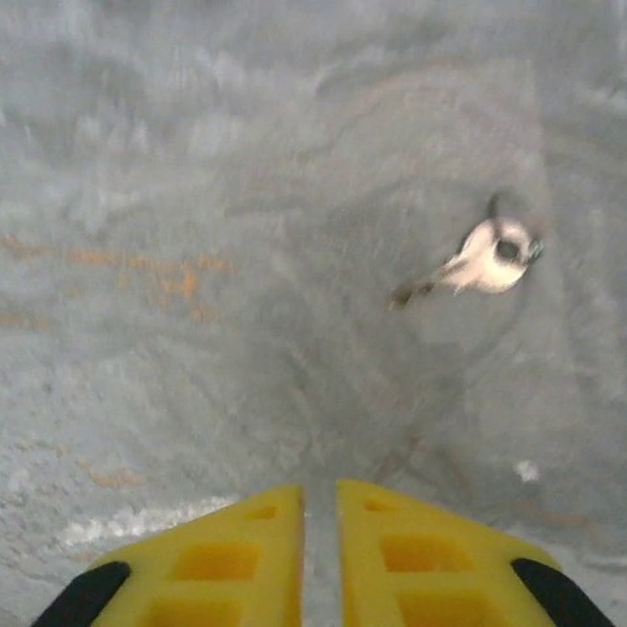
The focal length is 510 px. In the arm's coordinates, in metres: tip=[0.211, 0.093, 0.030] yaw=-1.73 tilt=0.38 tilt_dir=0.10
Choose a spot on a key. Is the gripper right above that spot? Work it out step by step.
Key: at (489, 255)
Going straight down, the gripper lands at: (329, 466)
Error right in the image ≈ 0.034 m
Error up in the image ≈ 0.046 m
Image right, in the arm's axes = (cos(yaw), sin(yaw)) = (cos(-1.73), sin(-1.73)) = (-0.159, -0.987)
Image up, in the arm's axes = (-sin(yaw), cos(yaw)) = (0.987, -0.159)
Move = error right × image right + error up × image up = 0.034 × (-0.159, -0.987) + 0.046 × (0.987, -0.159) = (0.040, -0.041) m
Goal = tip + move = (0.211, 0.093) + (0.040, -0.041) = (0.251, 0.052) m
Length of the move = √(0.040² + (-0.041)²) = 0.057 m
Lined up (within 0.02 m)? 0.057 ≥ 0.02, so no
